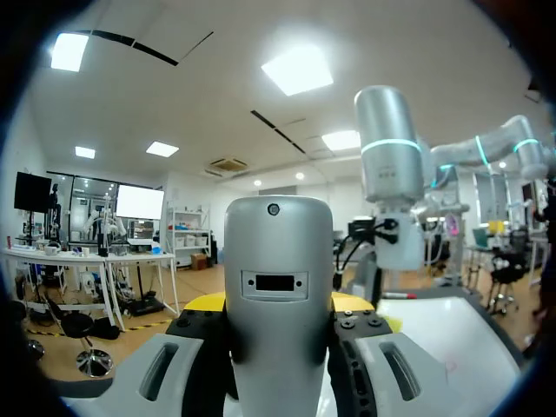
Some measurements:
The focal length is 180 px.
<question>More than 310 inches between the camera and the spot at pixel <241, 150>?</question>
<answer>no</answer>
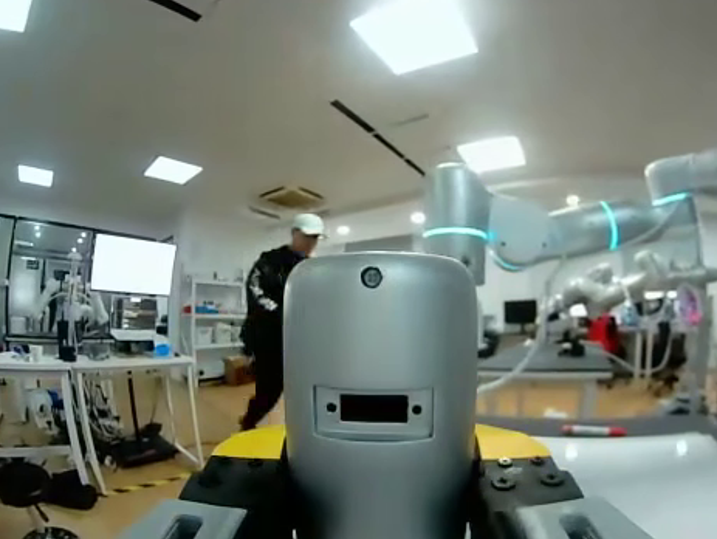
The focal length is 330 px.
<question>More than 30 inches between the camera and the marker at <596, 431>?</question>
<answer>no</answer>
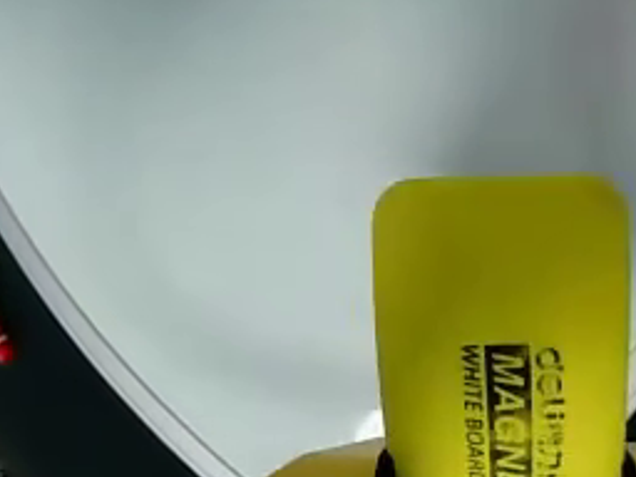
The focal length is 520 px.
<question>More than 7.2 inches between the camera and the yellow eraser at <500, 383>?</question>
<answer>no</answer>
